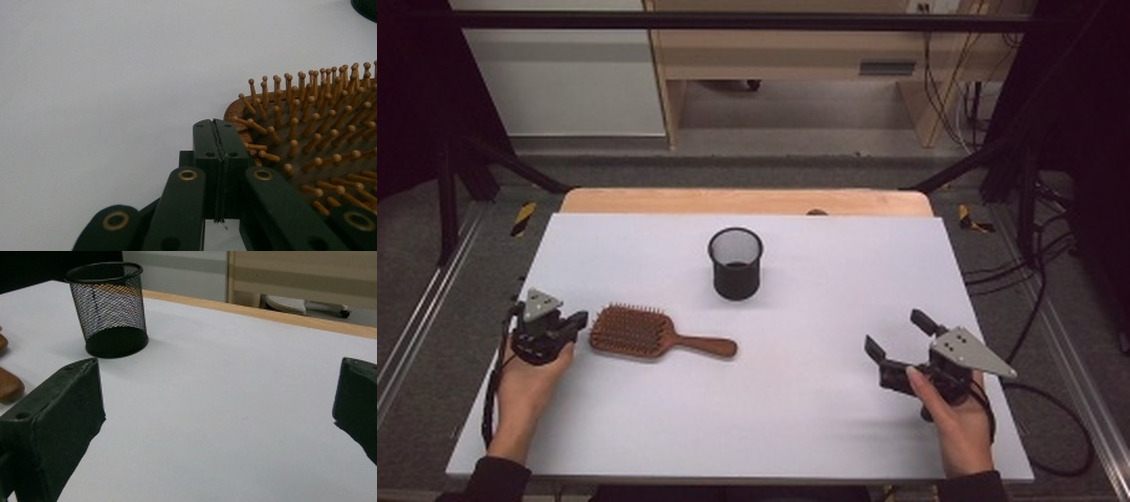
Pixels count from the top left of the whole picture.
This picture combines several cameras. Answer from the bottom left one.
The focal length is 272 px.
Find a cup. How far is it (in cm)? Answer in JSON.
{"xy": [109, 309], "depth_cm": 30.4}
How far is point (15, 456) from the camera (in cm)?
6.0
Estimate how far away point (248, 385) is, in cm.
27.7
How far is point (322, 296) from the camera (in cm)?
134.9
